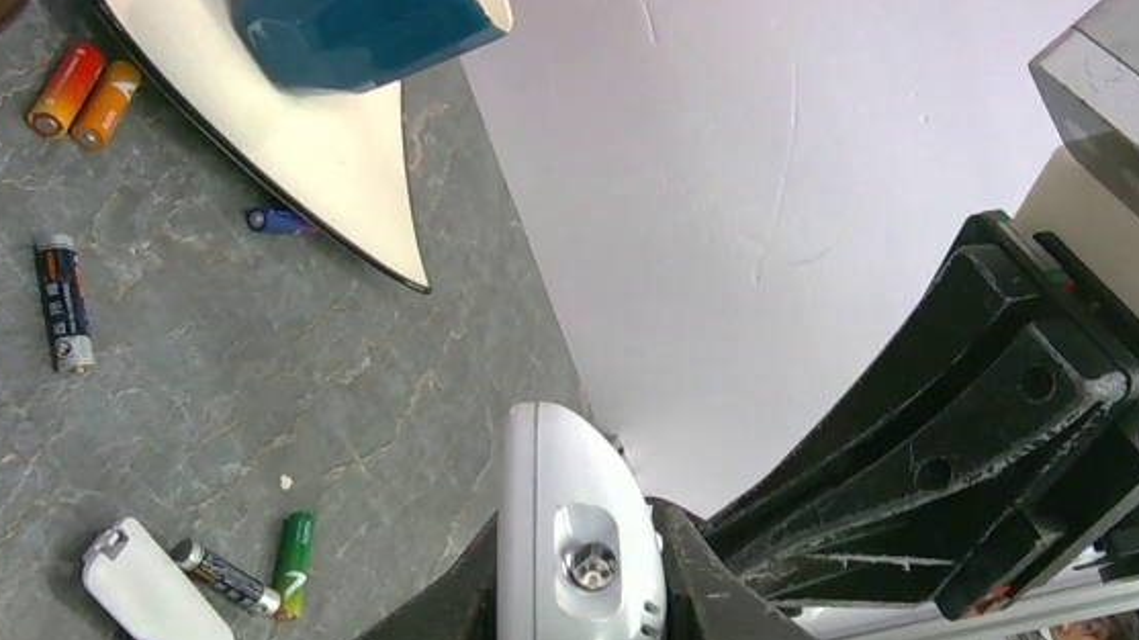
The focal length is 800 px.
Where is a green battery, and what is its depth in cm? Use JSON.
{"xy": [297, 534], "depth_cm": 30.7}
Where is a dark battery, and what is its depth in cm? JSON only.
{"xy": [56, 254], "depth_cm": 23.9}
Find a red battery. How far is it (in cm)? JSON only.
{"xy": [80, 70], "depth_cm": 26.8}
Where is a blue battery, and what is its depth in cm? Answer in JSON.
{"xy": [266, 219], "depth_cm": 34.8}
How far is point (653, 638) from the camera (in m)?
0.092
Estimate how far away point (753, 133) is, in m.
0.717
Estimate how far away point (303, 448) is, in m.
0.338
